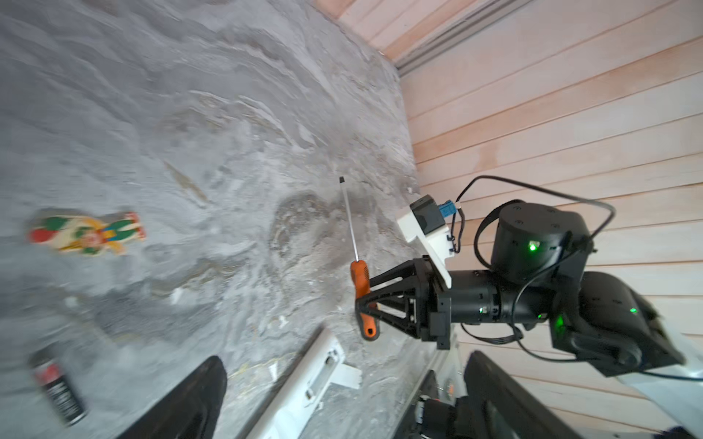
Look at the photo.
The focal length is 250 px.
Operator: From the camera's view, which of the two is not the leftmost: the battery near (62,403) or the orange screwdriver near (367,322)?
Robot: The orange screwdriver
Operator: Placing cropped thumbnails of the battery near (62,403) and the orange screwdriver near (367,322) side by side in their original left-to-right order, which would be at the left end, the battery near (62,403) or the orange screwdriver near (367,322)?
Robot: The battery
